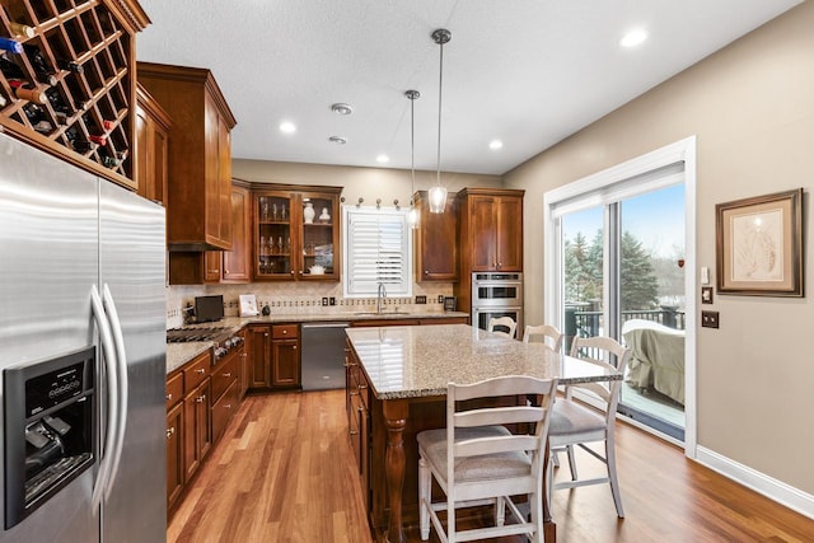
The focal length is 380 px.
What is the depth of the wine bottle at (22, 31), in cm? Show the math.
Opposite edges: (10, 28), (35, 33)
True size ≈ 6.3 cm
Size in the image = √((35 - 10)² + (33 - 28)²) = 25 px
Distance = focal length × true size / size in the image = 380 × 6.3 / 25 = 95.8 cm
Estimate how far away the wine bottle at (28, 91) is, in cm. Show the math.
Opposite edges: (10, 86), (47, 97)
True size ≈ 9.4 cm
Size in the image = √((47 - 10)² + (97 - 86)²) = 39 px
Distance = focal length × true size / size in the image = 380 × 9.4 / 39 = 91.6 cm
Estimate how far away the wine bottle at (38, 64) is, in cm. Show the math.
Opposite edges: (30, 43), (50, 84)
True size ≈ 12.6 cm
Size in the image = √((50 - 30)² + (84 - 43)²) = 46 px
Distance = focal length × true size / size in the image = 380 × 12.6 / 46 = 104.1 cm
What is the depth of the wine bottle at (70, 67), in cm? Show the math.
Opposite edges: (57, 64), (84, 67)
True size ≈ 8.0 cm
Size in the image = √((84 - 57)² + (67 - 64)²) = 27 px
Distance = focal length × true size / size in the image = 380 × 8.0 / 27 = 112.6 cm
